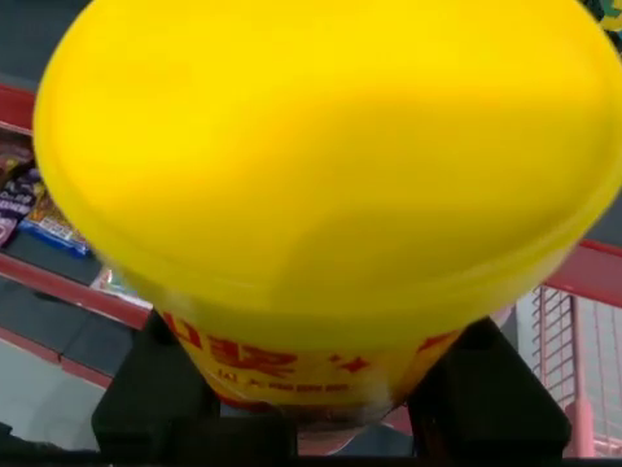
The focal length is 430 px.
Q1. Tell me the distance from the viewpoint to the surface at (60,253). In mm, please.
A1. about 731 millimeters

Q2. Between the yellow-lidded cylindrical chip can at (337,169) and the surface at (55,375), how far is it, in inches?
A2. about 51.5 inches

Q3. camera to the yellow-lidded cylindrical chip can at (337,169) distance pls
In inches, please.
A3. about 1.9 inches

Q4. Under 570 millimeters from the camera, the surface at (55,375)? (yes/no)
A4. no

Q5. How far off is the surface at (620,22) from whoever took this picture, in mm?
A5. about 215 millimeters

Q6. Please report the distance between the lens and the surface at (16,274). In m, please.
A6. about 0.744 meters

